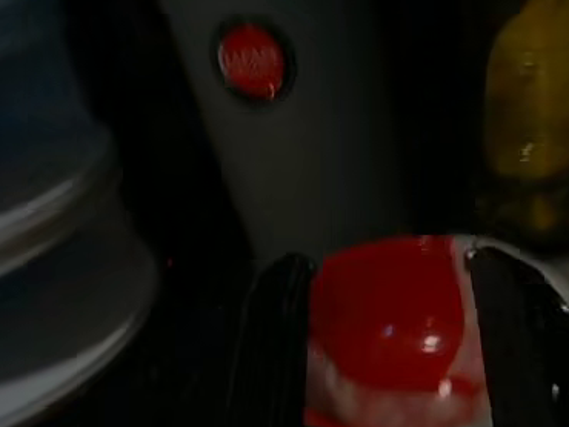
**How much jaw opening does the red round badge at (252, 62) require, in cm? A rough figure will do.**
4 cm

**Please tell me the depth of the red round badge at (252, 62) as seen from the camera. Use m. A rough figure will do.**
0.33 m

